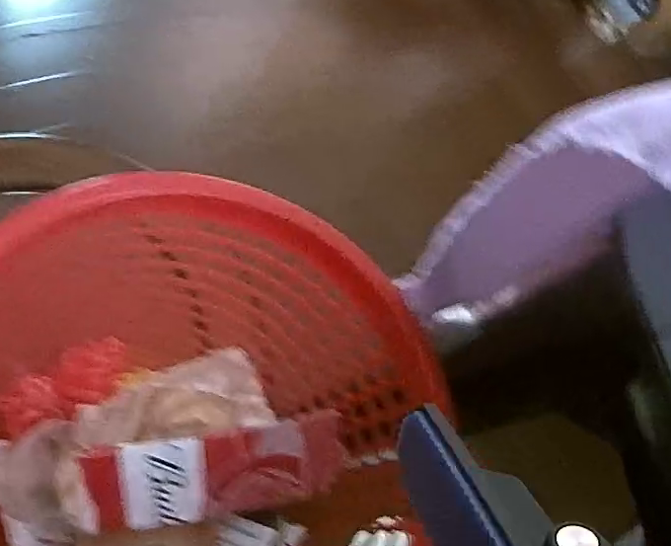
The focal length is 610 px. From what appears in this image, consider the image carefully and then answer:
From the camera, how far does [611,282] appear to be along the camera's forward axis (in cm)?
22.1

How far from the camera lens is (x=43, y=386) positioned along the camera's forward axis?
0.888 ft

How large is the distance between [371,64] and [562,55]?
901 mm

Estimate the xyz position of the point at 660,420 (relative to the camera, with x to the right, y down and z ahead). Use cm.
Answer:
(13.2, 5.7, 21.2)

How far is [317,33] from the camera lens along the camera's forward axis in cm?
126.4

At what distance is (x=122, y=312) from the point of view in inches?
10.96

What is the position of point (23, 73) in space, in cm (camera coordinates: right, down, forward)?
(-50.6, -33.6, 87.1)

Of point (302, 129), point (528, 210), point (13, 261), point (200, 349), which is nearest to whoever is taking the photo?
point (13, 261)

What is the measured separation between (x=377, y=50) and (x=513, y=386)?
1.18m

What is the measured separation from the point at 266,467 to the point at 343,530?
4.7 cm

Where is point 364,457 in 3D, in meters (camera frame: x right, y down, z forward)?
(0.016, 0.083, 0.268)

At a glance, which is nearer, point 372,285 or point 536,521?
point 536,521

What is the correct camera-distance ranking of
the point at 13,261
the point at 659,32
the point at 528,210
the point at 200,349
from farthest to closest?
the point at 659,32
the point at 200,349
the point at 528,210
the point at 13,261

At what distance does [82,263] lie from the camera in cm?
22.7

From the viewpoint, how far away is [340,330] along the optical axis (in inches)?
10.57

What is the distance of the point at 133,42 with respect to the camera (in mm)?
1014

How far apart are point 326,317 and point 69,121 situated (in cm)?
77.7

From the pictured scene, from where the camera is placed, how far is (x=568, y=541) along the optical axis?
7.7 centimetres

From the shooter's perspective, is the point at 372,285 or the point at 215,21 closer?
the point at 372,285

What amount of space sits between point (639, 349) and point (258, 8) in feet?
3.93

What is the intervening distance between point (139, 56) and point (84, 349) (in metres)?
0.87

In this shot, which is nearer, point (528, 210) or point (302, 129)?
point (528, 210)

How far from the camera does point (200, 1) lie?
1.15 m
